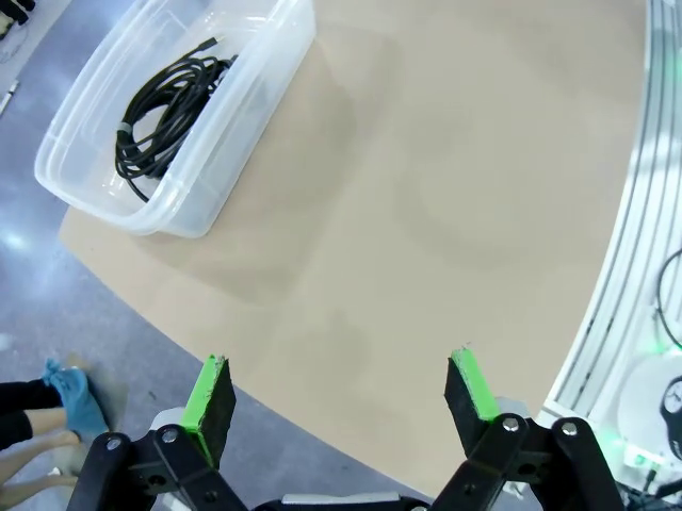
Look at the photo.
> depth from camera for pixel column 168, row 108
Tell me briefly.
Maybe 379 millimetres.
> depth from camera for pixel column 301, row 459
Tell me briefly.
Maybe 1151 millimetres.
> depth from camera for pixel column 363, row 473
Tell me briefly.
Maybe 1112 millimetres.
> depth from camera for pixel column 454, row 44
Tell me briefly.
Maybe 384 millimetres.
